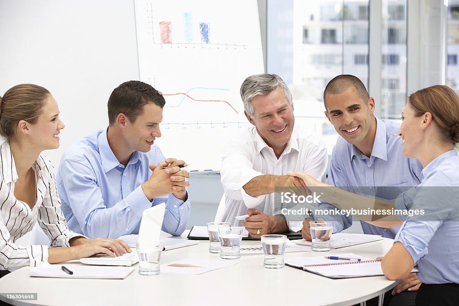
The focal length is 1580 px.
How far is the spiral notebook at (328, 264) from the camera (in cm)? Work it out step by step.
Opposite edges: (288, 265), (376, 260)
Actual size ≈ 24.6 cm
Apparent size = √((376 − 288)² + (265 − 260)²) = 88 px
Distance = focal length × actual size / apparent size = 1580 × 24.6 / 88 = 441.7 cm
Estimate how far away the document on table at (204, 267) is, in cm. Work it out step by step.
Opposite edges: (162, 264), (236, 264)
Actual size ≈ 20.6 cm
Apparent size = 236 − 162 = 74 px
Distance = focal length × actual size / apparent size = 1580 × 20.6 / 74 = 439.8 cm
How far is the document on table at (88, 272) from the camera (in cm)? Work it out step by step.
Opposite edges: (29, 270), (132, 272)
Actual size ≈ 28.6 cm
Apparent size = √((132 − 29)² + (272 − 270)²) = 103 px
Distance = focal length × actual size / apparent size = 1580 × 28.6 / 103 = 438.7 cm
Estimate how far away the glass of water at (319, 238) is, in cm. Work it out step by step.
Opposite edges: (320, 221), (320, 251)
Actual size ≈ 8.9 cm
Apparent size = 251 − 221 = 30 px
Distance = focal length × actual size / apparent size = 1580 × 8.9 / 30 = 468.7 cm
